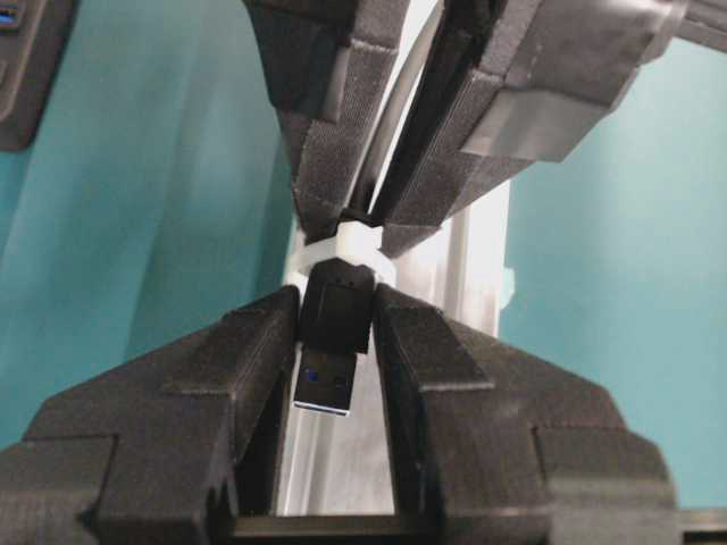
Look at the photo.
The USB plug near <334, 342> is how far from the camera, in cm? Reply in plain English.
From the lens, the USB plug near <334, 342> is about 15.9 cm away.
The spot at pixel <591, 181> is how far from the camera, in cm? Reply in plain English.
From the lens, the spot at pixel <591, 181> is about 23.9 cm away.
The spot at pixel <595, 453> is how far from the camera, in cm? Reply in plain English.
From the lens, the spot at pixel <595, 453> is about 7.2 cm away.
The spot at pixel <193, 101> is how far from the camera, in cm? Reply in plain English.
From the lens, the spot at pixel <193, 101> is about 23.8 cm away.
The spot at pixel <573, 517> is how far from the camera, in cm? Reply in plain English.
From the lens, the spot at pixel <573, 517> is about 6.5 cm away.
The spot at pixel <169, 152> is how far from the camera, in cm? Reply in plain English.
From the lens, the spot at pixel <169, 152> is about 23.2 cm away.
